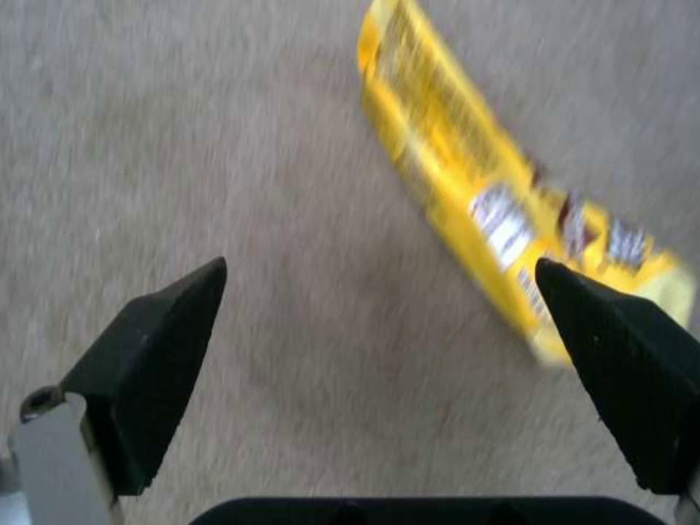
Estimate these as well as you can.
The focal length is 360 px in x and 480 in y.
the bright yellow snack packet at pixel (504, 204) depth value ... 18cm.
depth diff the spot at pixel (178, 219) - the spot at pixel (135, 479) ... 10cm.
the spot at pixel (341, 130) depth ... 20cm.
the spot at pixel (637, 418) distance from lens ... 8cm.
